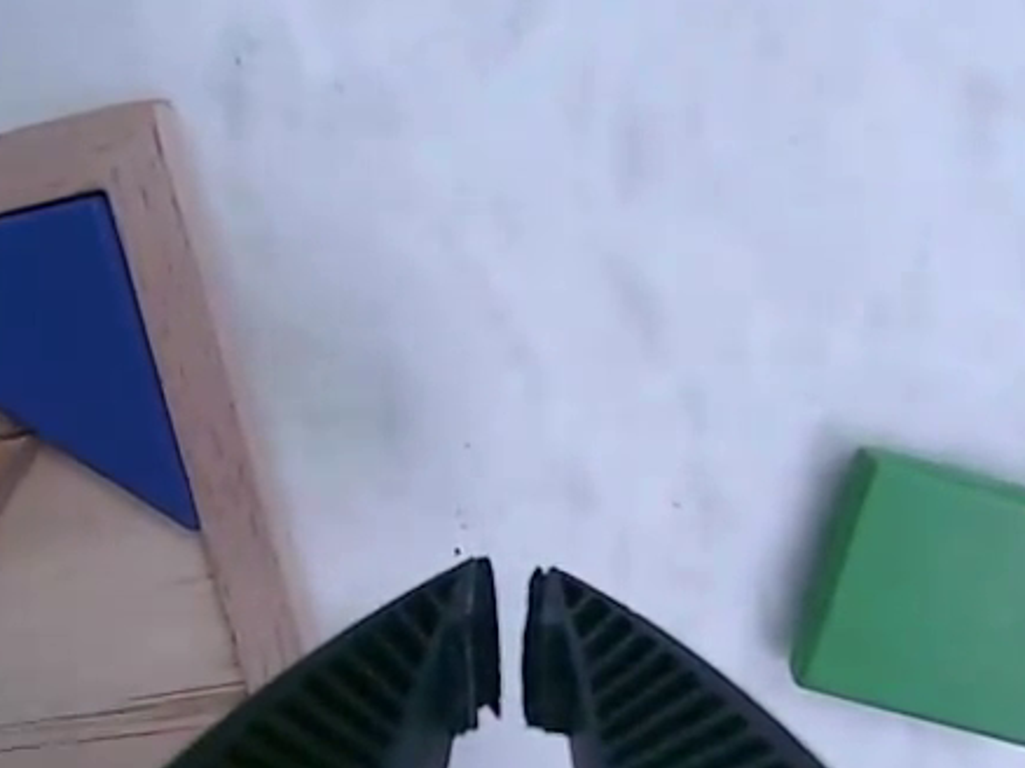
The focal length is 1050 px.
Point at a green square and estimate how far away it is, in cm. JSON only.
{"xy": [962, 593], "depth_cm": 14.6}
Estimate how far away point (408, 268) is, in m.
0.148
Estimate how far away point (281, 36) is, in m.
0.142
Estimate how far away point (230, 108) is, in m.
0.145
